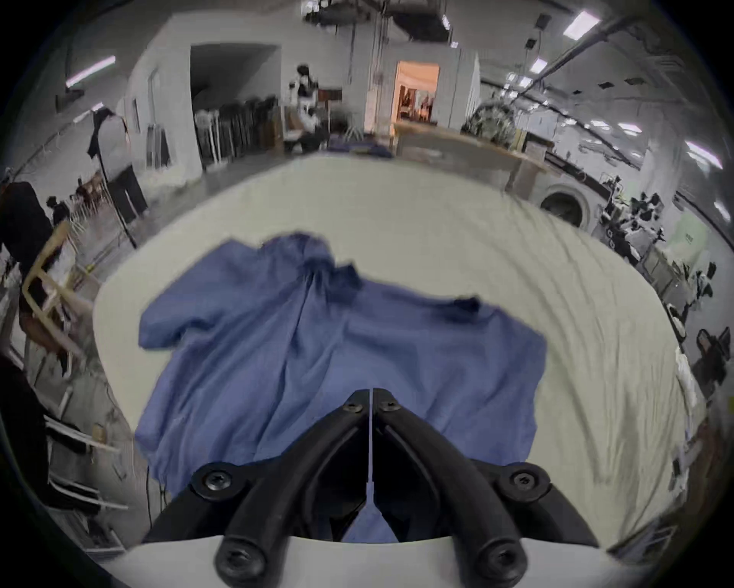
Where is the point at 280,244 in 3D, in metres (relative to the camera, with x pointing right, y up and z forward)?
(-0.118, 0.067, 0.275)

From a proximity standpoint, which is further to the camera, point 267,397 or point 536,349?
point 536,349

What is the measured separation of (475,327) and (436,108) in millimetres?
6496

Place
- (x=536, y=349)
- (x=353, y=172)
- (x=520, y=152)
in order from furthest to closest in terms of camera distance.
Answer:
(x=520, y=152), (x=353, y=172), (x=536, y=349)

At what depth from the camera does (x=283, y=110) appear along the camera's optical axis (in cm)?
317.6

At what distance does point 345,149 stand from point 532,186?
1.189 m

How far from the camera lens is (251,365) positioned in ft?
0.590

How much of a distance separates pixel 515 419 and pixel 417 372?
0.130 m

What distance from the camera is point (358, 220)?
37.2 centimetres

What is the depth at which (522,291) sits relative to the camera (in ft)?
1.000

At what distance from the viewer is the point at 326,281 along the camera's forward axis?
0.250 m

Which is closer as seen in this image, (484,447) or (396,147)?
(484,447)

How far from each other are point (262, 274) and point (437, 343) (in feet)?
0.730

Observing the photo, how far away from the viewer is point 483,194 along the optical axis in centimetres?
60.1

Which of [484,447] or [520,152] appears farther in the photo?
[520,152]

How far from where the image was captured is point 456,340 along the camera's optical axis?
0.770 ft

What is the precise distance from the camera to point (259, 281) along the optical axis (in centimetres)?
24.1

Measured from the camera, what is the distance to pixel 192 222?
0.340m

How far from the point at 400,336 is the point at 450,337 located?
0.200ft

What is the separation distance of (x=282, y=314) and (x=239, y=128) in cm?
496.8

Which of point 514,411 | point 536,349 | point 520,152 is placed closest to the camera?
point 514,411

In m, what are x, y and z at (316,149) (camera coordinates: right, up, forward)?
(-0.799, 2.283, 2.898)

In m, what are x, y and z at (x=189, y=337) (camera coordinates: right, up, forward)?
(-0.183, -0.044, 0.172)
